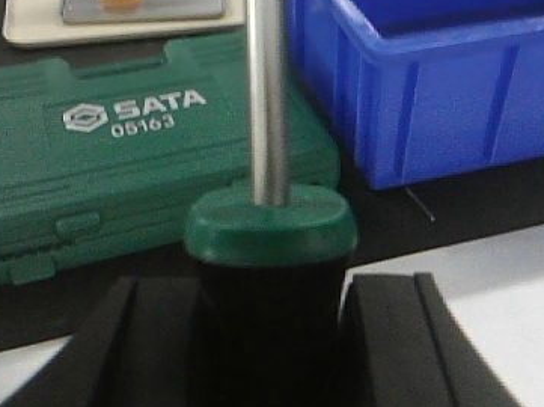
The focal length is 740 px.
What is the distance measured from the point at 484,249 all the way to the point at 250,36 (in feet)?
2.20

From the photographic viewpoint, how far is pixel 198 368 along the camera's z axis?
0.327 feet

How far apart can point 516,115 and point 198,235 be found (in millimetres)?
676

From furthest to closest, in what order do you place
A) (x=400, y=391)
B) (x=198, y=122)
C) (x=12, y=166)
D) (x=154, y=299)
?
(x=198, y=122), (x=12, y=166), (x=154, y=299), (x=400, y=391)

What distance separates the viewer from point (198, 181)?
2.160 ft

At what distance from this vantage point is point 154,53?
3.049 ft

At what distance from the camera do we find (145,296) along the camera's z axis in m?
0.11

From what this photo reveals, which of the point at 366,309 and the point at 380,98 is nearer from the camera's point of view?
the point at 366,309

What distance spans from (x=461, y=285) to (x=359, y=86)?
21.1 centimetres

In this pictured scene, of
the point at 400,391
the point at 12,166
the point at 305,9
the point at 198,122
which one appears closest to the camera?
the point at 400,391

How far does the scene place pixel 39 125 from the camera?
2.304 ft

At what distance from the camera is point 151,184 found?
0.65m

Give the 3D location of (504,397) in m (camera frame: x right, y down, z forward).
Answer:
(0.027, 0.022, 0.089)

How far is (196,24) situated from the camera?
3.226 ft

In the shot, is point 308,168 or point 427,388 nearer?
point 427,388

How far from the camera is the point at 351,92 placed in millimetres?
727

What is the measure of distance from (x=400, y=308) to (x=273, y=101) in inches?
1.38

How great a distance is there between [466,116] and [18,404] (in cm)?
67.5

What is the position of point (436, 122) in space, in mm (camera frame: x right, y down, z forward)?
(157, -77, 708)

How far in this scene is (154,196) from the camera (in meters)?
0.65

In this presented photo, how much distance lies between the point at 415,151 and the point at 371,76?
10.0cm

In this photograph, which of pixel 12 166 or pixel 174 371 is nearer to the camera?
pixel 174 371

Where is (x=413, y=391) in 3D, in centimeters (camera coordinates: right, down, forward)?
(1.6, 2.1, 8.6)
